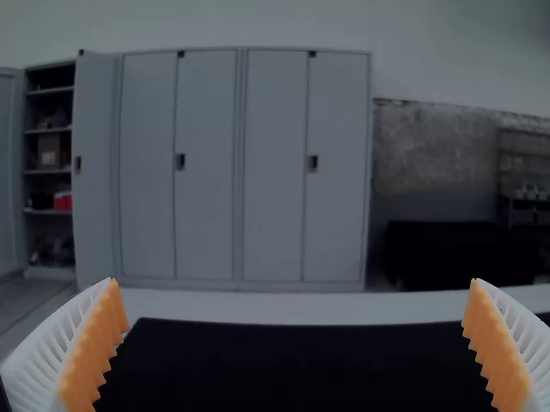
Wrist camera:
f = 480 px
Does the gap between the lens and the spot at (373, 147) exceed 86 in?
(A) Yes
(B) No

(A)

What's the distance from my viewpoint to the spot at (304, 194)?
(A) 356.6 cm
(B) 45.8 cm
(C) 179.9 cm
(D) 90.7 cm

(A)

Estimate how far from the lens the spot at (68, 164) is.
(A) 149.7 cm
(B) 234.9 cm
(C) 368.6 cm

(C)

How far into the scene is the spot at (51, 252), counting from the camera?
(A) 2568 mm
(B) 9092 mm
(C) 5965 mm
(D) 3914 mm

(D)

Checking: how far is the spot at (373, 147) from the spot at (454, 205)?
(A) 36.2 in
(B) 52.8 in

(A)

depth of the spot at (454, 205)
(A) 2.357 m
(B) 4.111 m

(B)

